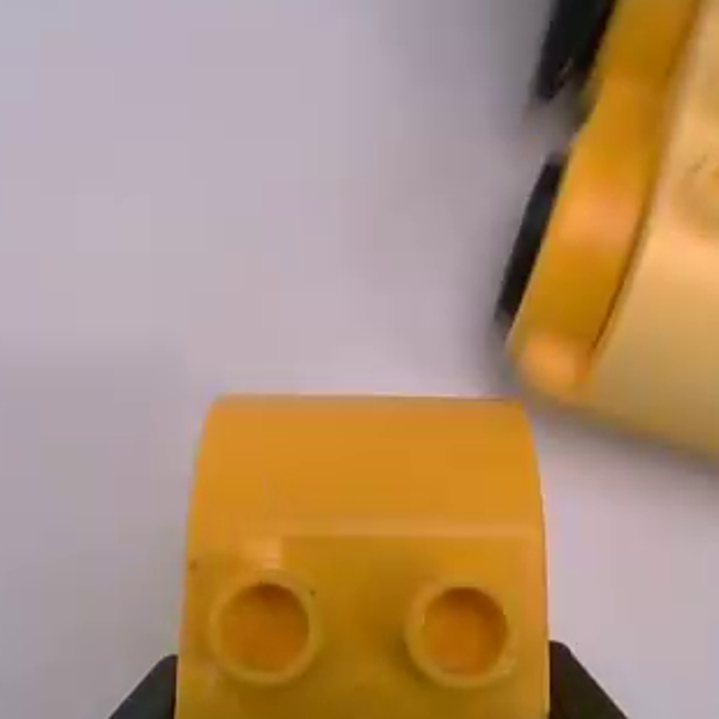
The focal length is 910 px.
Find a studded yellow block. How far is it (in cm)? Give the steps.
Position in the image: (365, 659)
Edges: (179, 659), (546, 659)
Apparent span = 546 - 179 = 367 px
Real span: about 3.1 cm
Depth = focal length * real span / apparent span = 910 * 3.1 / 367 = 7.7 cm
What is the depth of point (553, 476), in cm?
14.3
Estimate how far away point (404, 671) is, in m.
0.077
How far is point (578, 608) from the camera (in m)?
0.137
